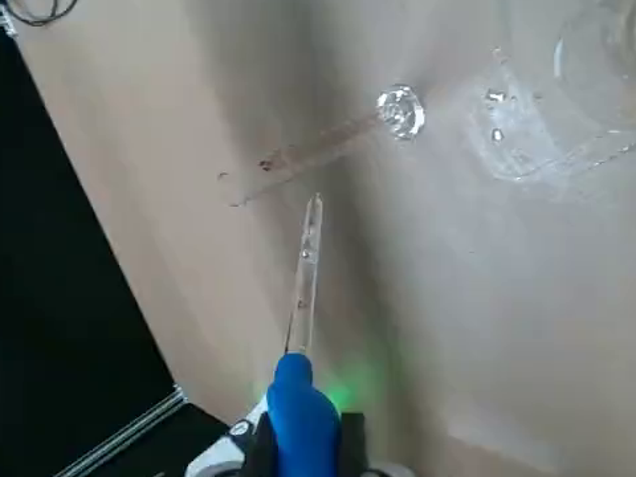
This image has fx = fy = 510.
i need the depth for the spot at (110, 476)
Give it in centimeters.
The spot at (110, 476) appears at a camera distance of 153.0 centimeters.
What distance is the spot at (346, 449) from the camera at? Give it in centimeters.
From the viewpoint of this photo, the spot at (346, 449) is 12.1 centimeters away.
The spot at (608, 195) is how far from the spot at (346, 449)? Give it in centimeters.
The spot at (346, 449) and the spot at (608, 195) are 42.1 centimeters apart.
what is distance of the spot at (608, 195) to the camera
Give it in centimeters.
The range from the camera to the spot at (608, 195) is 44.5 centimeters.
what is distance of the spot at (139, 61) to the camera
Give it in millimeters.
The depth of the spot at (139, 61) is 937 millimeters.
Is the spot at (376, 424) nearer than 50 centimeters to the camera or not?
nope
